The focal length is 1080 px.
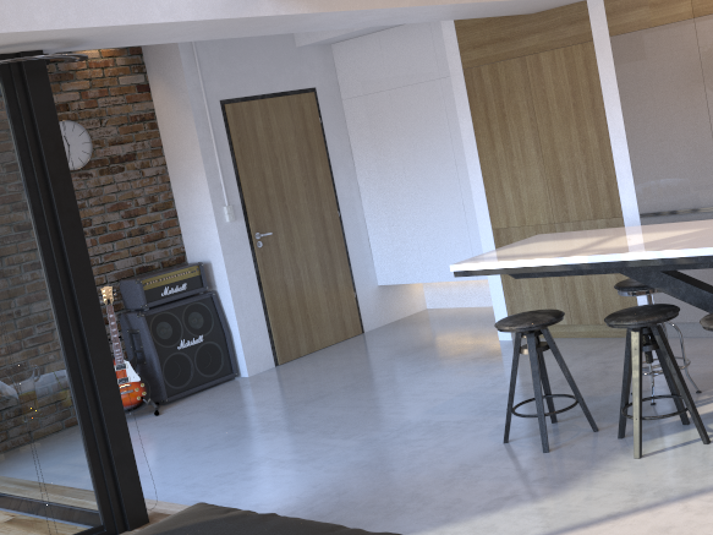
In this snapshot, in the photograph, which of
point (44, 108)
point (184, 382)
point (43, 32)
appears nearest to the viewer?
point (43, 32)

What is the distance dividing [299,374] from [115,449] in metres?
3.57

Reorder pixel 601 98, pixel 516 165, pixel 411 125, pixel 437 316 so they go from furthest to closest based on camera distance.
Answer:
pixel 437 316, pixel 411 125, pixel 516 165, pixel 601 98

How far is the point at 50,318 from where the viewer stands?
15.2 feet

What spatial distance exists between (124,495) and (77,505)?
188 millimetres

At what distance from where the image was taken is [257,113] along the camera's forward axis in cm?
869

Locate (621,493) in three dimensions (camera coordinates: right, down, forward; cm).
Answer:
(111, 95, 449)

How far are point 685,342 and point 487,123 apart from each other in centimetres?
207

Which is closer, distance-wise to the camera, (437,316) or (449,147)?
(449,147)

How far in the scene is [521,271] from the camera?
17.8ft

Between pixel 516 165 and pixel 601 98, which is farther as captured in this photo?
pixel 516 165

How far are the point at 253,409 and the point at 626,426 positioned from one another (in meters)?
2.90

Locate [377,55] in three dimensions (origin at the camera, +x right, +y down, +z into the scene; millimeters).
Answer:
(173, -1747, 8938)

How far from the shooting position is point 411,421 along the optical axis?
6.29m

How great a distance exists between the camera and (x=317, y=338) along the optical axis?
9.01m

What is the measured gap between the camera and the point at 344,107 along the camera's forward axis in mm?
9337

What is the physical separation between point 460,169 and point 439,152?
0.25m

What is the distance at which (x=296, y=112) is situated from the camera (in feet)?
29.4

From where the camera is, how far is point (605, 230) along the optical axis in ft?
19.3

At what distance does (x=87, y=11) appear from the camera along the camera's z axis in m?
4.17

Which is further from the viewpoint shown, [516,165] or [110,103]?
[110,103]

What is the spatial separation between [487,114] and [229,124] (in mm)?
2113

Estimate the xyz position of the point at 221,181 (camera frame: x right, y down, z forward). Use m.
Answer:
(-1.02, -0.66, 8.42)
